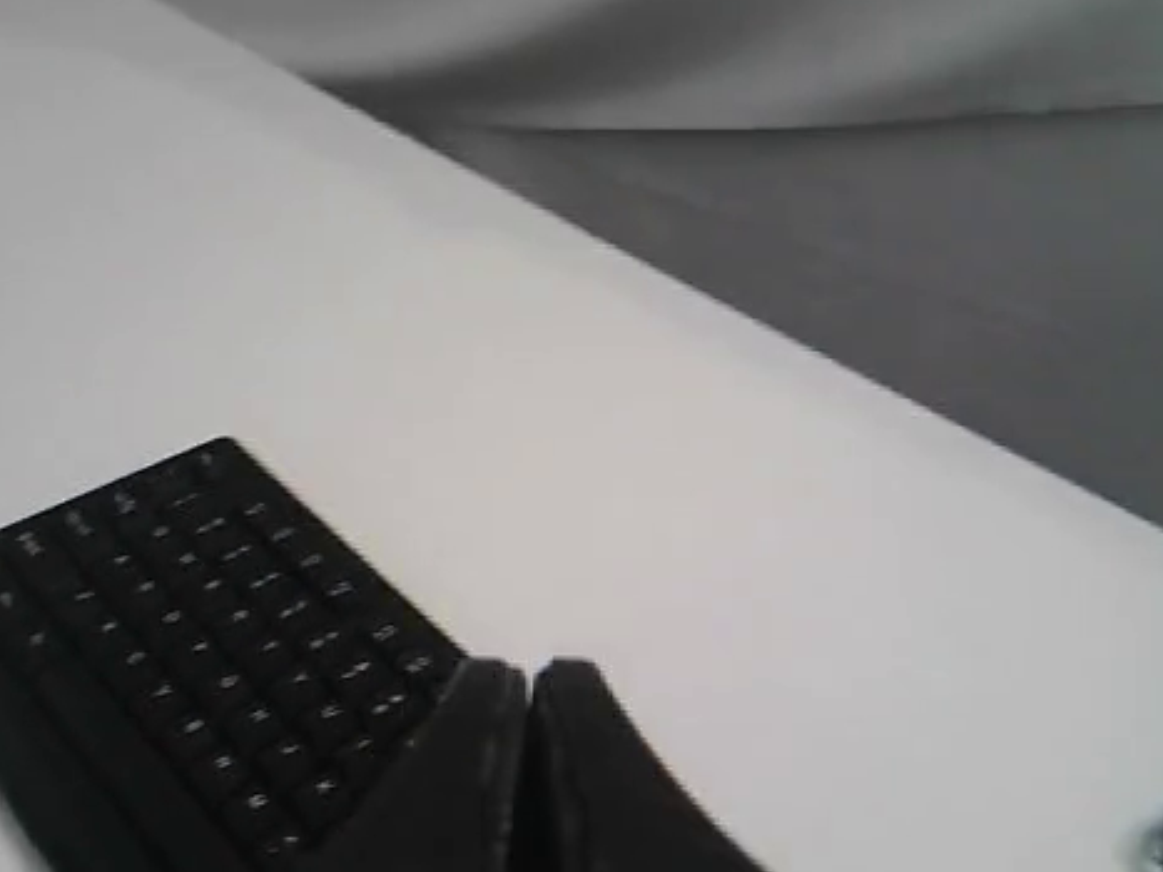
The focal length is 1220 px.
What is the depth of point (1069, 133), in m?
0.892
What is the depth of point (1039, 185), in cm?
92.4
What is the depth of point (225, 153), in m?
0.807
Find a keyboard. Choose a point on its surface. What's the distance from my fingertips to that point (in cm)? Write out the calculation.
Where the fingertips would meet: at (528, 811), depth ≈ 12.0 cm
Keyboard: at (183, 681), depth ≈ 42.7 cm
Ahead = object depth − fingertip depth = 42.7 − 12.0 = 30.7 cm
Right of the fingertips ≈ -11.6 cm
Down from the fingertips ≈ 4.1 cm
Distance = √(ahead² + right² + down²) = √(30.7² + (-11.6)² + 4.1²) = 33.1 cm
